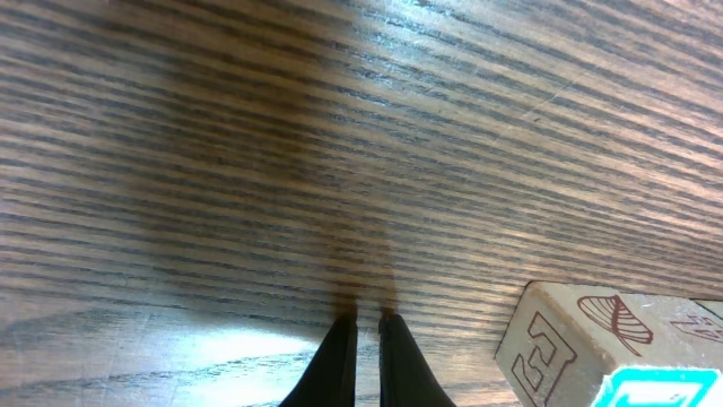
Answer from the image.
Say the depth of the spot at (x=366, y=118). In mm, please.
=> It's roughly 75 mm from the lens.
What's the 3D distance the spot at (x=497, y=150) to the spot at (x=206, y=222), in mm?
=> I get 66 mm.
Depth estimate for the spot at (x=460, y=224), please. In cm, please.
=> It's about 8.9 cm away.
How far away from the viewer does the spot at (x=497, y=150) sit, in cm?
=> Estimated at 8.3 cm.
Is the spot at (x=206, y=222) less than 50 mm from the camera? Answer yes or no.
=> No
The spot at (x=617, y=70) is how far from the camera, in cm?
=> Approximately 8.0 cm.
